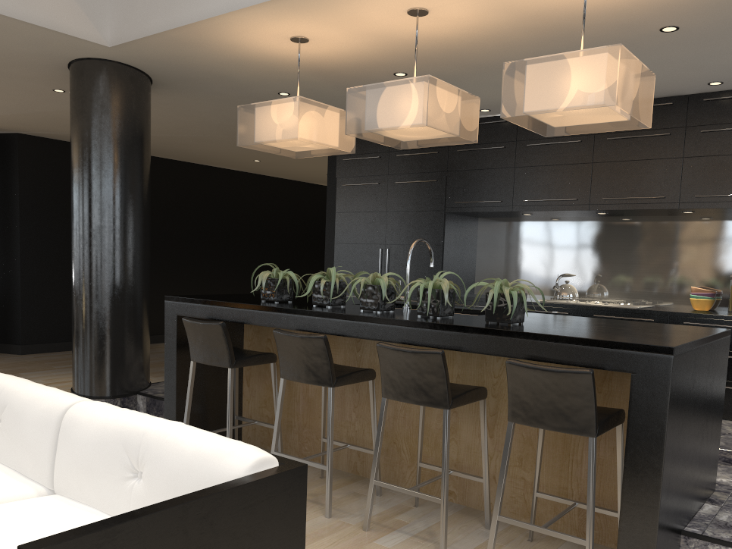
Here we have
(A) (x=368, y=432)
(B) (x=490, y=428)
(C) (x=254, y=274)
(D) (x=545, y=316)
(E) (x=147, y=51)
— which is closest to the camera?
(B) (x=490, y=428)

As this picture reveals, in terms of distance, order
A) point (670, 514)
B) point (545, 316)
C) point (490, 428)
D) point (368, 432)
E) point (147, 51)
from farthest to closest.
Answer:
point (147, 51) → point (368, 432) → point (545, 316) → point (490, 428) → point (670, 514)

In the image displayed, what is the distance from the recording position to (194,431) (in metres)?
2.02

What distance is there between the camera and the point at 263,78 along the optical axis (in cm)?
541

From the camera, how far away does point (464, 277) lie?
7.07 metres

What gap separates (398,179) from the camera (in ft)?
23.1

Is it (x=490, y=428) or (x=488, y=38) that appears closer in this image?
(x=490, y=428)

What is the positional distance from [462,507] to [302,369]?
1182 mm

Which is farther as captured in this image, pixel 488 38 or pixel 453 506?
pixel 488 38

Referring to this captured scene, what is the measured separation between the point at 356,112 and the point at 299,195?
339 inches

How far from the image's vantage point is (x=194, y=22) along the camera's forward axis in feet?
13.8

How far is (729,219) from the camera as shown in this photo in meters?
5.77

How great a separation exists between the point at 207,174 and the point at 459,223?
5159mm

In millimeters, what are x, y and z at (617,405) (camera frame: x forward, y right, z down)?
(3160, 1206, 625)

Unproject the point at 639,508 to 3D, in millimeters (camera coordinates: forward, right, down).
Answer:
(2535, 1064, 908)

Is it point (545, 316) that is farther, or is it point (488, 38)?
point (488, 38)

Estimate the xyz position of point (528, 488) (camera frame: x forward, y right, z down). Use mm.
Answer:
(3425, 853, 1120)

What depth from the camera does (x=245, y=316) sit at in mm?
3908

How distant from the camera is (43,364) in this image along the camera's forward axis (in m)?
7.75

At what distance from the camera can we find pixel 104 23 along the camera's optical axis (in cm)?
473

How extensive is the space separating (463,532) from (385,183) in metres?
4.48

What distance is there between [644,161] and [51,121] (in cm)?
612

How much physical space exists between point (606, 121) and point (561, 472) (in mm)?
1767
